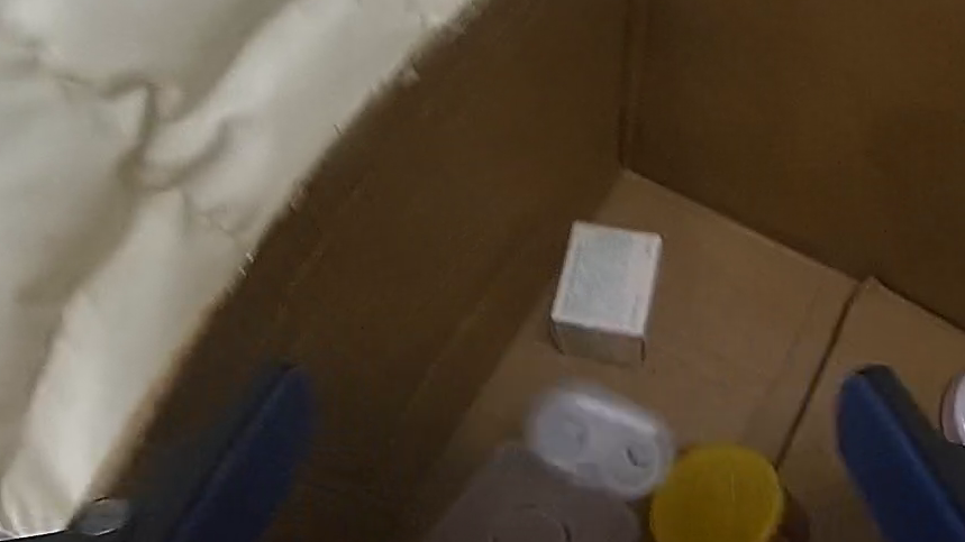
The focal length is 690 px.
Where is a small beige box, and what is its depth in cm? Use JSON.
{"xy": [610, 267], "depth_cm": 31.4}
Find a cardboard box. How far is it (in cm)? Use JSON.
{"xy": [872, 156], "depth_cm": 28.6}
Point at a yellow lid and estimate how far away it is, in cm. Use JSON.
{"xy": [717, 511], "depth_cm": 25.0}
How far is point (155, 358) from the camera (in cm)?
23.1
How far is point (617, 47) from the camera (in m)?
0.297
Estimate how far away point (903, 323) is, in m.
0.343
